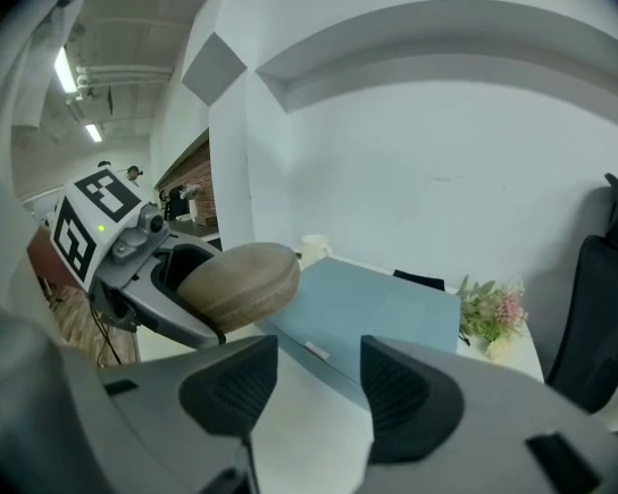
Q: What distance separates the surface at [343, 105] from the camera? Report lengths in cm. Tell me briefly.
A: Approximately 49.4 centimetres.
Q: Work out which of the surface at [284, 210] and the surface at [159, 199] is closer to the camera. Tell me briefly.
A: Going with the surface at [284, 210].
Q: Estimate the distance from the camera to the surface at [262, 109]. Report lengths in cm. Tell me briefly.
A: Depth: 57.2 centimetres.
Q: Depth check: is the surface at [394, 326] in front of the surface at [234, 127] from the camera's point of view? True or false?
A: True.
Q: In this photo, does the surface at [242, 237] lie less than 100 centimetres from the point the shot was taken from? True or false?
A: True.
Q: How far is the surface at [343, 105] away from the surface at [394, 326]? Report lengths in cm. Tell me briefly.
A: It's about 67.2 centimetres.
